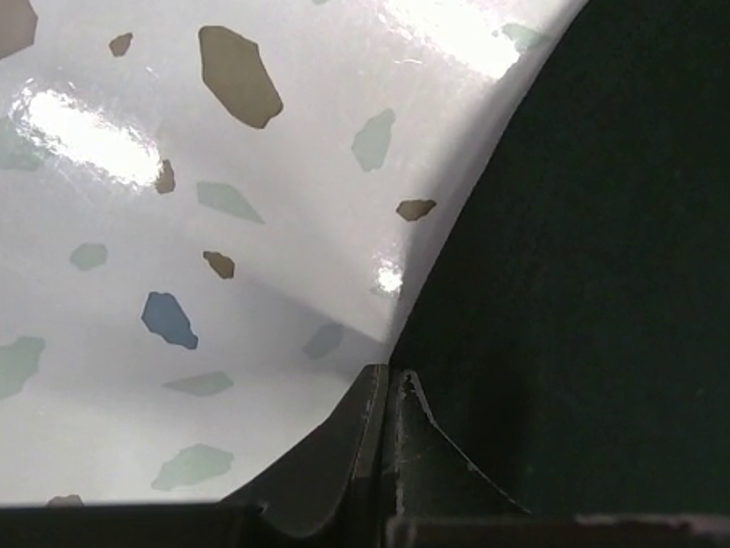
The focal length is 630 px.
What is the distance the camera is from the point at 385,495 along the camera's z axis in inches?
3.09

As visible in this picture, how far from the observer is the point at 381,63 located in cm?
13.0

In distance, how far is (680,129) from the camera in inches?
5.64

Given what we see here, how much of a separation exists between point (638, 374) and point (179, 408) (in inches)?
4.72

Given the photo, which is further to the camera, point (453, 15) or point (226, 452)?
point (226, 452)

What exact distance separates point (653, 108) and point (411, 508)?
113 millimetres

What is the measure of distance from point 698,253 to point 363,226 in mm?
88

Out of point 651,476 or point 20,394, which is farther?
point 651,476

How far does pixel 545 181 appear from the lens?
0.143 meters

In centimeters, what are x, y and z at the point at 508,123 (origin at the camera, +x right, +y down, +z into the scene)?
(3.2, -3.4, 13.8)

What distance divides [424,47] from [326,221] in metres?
0.043

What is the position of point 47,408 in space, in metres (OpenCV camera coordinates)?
(-0.072, 0.031, 0.149)

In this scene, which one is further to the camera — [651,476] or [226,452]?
[651,476]

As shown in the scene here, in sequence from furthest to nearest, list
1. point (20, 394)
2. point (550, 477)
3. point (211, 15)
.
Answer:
1. point (550, 477)
2. point (20, 394)
3. point (211, 15)

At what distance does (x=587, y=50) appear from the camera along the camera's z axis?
0.134 meters

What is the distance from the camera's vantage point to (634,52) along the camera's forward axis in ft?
0.443

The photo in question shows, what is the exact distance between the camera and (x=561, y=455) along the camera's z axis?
0.173 metres

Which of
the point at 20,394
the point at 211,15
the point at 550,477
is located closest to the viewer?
the point at 211,15

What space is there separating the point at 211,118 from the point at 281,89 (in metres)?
0.015

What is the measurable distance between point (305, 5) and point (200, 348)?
7.8 cm

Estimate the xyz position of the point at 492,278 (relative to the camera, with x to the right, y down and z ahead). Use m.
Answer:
(0.031, 0.001, 0.150)

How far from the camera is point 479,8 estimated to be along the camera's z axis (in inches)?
5.05

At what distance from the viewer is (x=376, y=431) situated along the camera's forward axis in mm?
103
